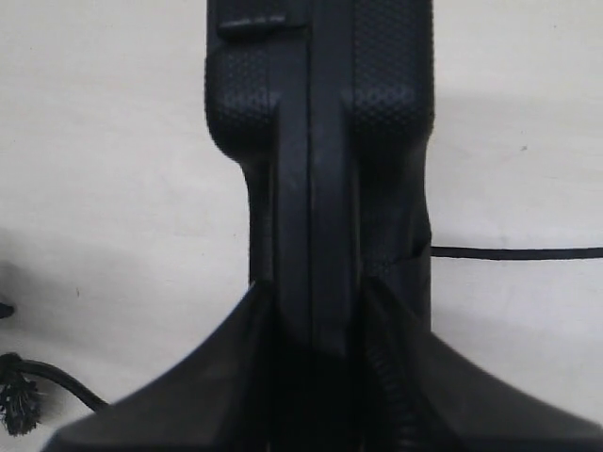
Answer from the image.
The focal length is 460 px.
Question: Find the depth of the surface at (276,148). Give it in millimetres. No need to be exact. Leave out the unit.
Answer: 105

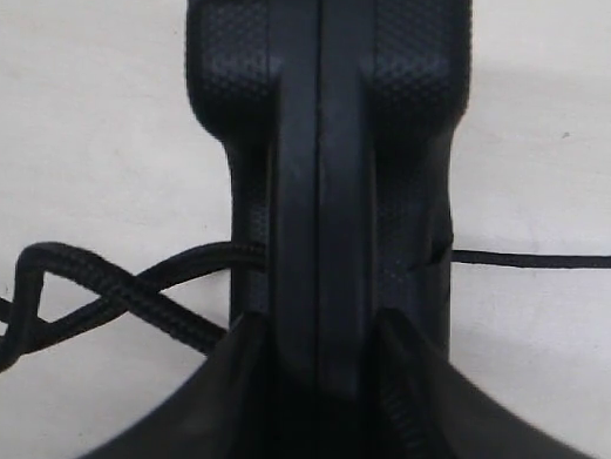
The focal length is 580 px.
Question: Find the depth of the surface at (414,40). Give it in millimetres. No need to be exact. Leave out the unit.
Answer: 114

